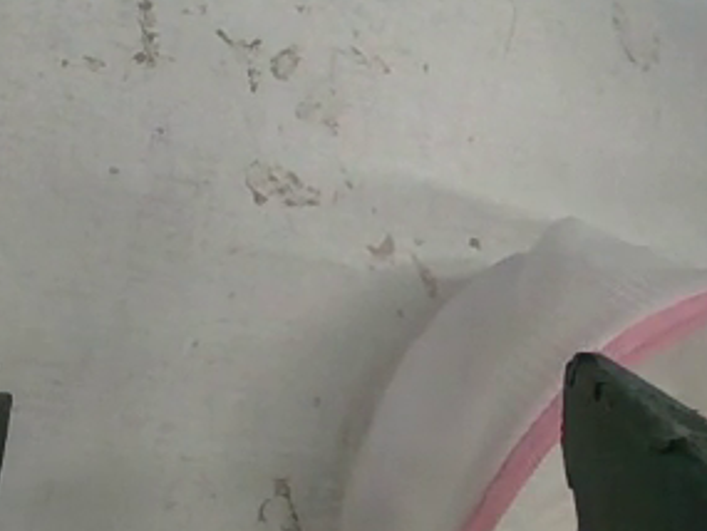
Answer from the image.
**Question:** Distance from the spot at pixel <147, 298> to the spot at pixel <375, 150> in cm? Return JSON.
**Answer:** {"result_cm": 7.9}

**Question:** So how far away from us is the spot at pixel <212, 135> in this picture in cm? Return JSON.
**Answer:** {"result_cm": 26.1}

**Question:** Is the spot at pixel <147, 298> nearer the camera than the spot at pixel <375, 150> is? Return JSON.
**Answer:** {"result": true}

**Question:** How far does the spot at pixel <187, 393> lie from the point of view of this shot in cm? Return JSON.
**Answer:** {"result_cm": 25.1}

